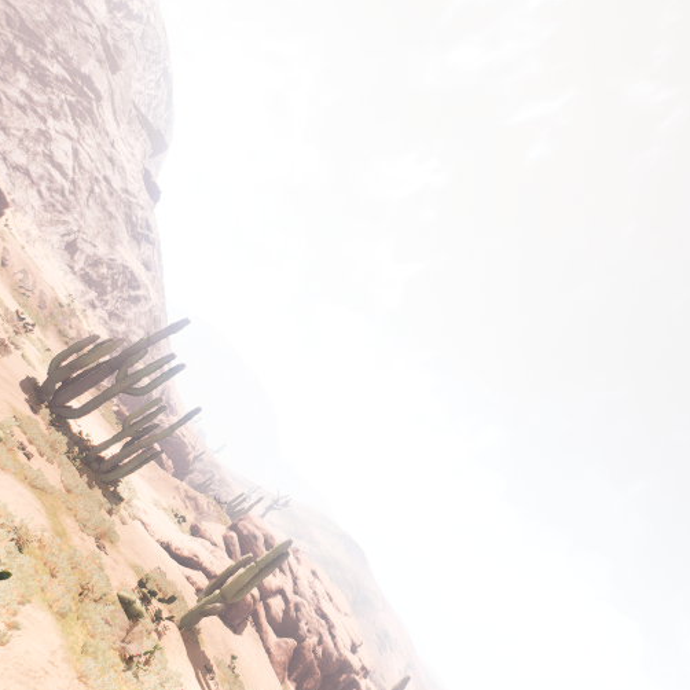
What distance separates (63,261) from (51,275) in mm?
5275

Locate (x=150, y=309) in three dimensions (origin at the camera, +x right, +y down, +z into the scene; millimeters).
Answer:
(-22031, -3714, 51317)

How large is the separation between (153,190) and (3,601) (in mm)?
62754

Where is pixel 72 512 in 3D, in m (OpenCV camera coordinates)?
(-6.08, 3.78, 9.89)

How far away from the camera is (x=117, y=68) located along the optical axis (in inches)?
2149

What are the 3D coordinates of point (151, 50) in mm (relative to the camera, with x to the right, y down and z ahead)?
(-30097, -45724, 73193)

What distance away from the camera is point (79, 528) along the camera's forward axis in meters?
9.48

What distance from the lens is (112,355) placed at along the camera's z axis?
4214 centimetres

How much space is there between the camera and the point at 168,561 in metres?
15.5

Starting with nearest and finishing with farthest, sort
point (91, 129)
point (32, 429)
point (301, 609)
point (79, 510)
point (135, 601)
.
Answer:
point (135, 601) < point (79, 510) < point (32, 429) < point (301, 609) < point (91, 129)

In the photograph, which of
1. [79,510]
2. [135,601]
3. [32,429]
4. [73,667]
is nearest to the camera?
[73,667]

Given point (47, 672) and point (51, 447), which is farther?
point (51, 447)

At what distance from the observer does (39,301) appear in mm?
26293

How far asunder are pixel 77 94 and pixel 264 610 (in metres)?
49.5

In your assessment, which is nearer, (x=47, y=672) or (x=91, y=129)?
(x=47, y=672)

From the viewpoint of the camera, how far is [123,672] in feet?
22.8

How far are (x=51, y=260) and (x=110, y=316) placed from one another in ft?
23.3

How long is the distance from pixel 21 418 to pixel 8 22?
45.5 m

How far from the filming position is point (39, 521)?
792cm

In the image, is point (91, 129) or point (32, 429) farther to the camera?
point (91, 129)

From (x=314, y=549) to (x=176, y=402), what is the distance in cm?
3526

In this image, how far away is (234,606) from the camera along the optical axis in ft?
57.1

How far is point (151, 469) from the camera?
25.8 m
